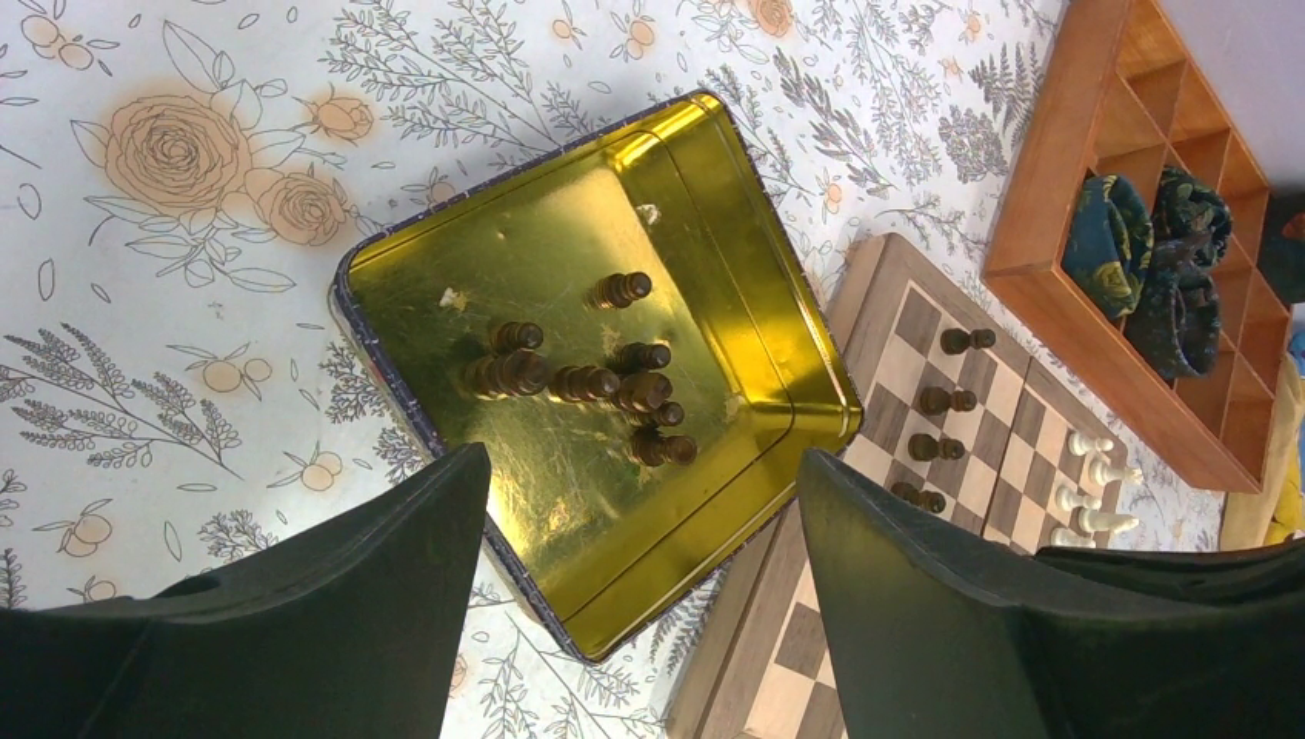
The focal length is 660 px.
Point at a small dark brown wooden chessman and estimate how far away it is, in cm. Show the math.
Pixel: (957, 339)
Opposite edges: (941, 341), (994, 341)
Span in pixels = 994 − 941 = 53 px
True span ≈ 2.8 cm
Distance from the camera = focal length × true span / span in pixels = 660 × 2.8 / 53 = 34.9 cm
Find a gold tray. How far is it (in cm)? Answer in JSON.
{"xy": [613, 530], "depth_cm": 29.4}
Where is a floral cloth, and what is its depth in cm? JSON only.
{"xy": [1107, 250], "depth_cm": 39.4}
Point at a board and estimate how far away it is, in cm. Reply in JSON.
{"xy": [764, 676], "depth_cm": 31.1}
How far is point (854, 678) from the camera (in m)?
0.110
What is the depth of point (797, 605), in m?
0.322
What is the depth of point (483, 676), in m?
0.269
